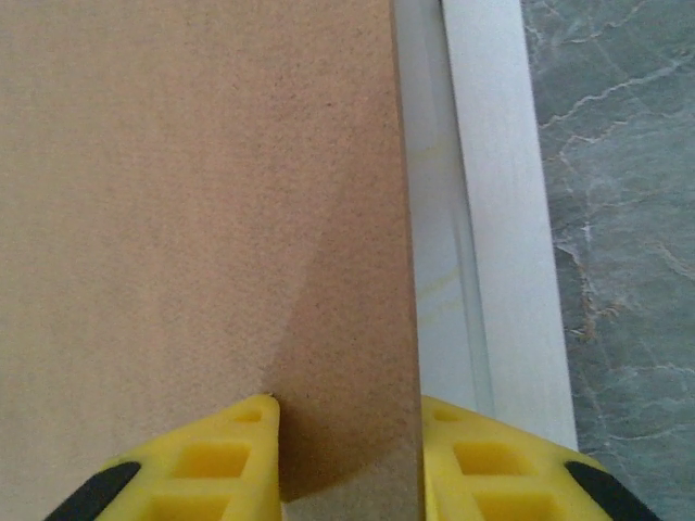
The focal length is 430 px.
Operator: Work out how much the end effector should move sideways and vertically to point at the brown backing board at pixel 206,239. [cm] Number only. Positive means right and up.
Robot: -3.4, 3.3
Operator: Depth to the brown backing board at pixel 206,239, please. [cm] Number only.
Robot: 9.9
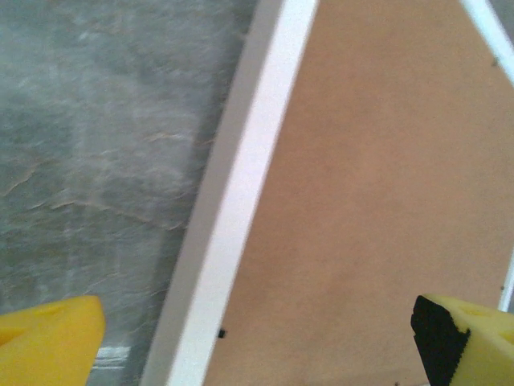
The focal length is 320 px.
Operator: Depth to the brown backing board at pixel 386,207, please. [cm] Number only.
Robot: 22.2
